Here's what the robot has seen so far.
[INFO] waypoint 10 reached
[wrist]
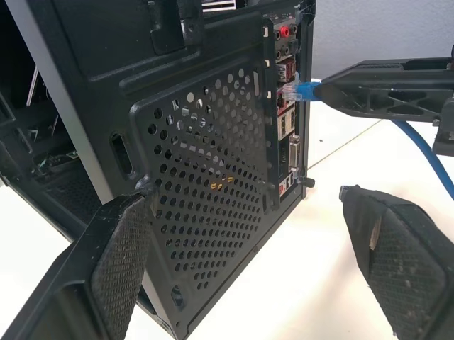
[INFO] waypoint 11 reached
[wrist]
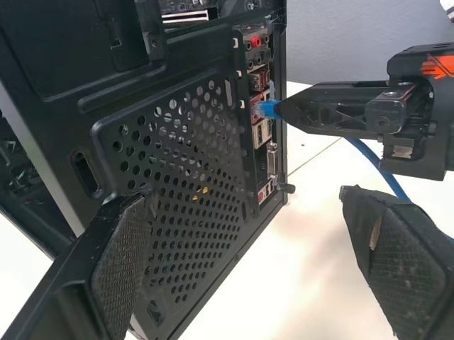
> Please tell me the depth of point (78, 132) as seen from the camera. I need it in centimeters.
About 11.2 centimeters
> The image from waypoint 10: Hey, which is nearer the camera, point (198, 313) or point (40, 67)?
Point (40, 67)
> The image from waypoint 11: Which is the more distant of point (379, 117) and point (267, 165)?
Point (267, 165)
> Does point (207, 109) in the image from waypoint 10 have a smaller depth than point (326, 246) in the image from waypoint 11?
Yes
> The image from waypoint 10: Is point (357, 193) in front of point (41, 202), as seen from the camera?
Yes
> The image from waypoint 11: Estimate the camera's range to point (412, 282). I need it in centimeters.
About 6.3 centimeters
